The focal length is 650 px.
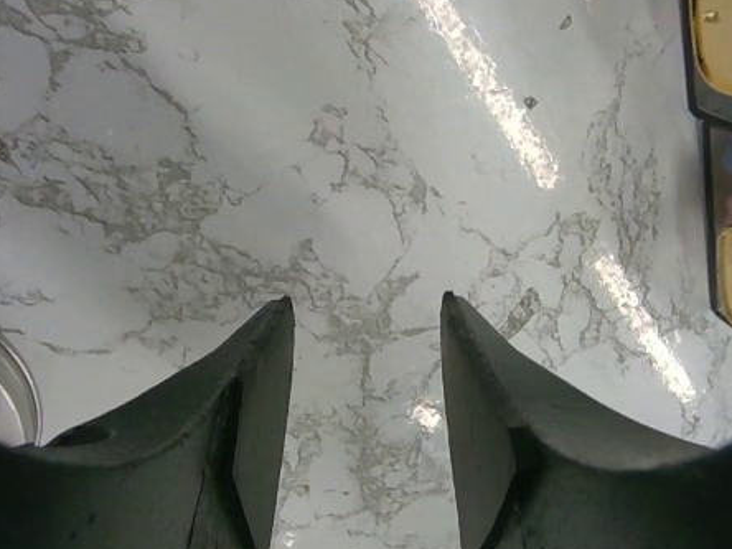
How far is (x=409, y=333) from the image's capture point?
202mm

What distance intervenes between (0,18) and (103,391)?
100mm

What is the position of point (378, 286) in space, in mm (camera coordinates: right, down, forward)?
(4, 3, 191)

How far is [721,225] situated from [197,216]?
0.155 meters

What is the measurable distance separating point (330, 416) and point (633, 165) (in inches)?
4.82

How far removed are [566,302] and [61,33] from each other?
164 mm

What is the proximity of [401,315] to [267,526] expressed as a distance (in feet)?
0.307

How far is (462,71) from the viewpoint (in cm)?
16.7

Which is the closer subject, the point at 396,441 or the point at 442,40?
the point at 442,40

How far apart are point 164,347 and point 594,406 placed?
5.07 inches

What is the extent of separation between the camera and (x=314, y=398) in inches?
8.02

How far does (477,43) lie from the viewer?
6.49 inches

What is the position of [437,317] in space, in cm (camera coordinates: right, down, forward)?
(2.2, 1.3, 20.2)

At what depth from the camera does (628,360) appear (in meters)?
0.233

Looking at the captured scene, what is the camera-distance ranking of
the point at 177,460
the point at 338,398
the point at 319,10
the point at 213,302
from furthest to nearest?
the point at 338,398
the point at 213,302
the point at 319,10
the point at 177,460

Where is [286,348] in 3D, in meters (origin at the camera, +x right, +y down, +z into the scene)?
(-0.016, 0.015, 0.133)

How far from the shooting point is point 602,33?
17.3 cm

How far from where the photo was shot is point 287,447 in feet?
0.689

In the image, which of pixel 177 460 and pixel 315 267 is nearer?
pixel 177 460

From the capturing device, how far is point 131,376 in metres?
0.184

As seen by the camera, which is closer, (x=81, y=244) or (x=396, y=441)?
(x=81, y=244)

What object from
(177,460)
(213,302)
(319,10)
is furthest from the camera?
(213,302)

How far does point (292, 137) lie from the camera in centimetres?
16.4
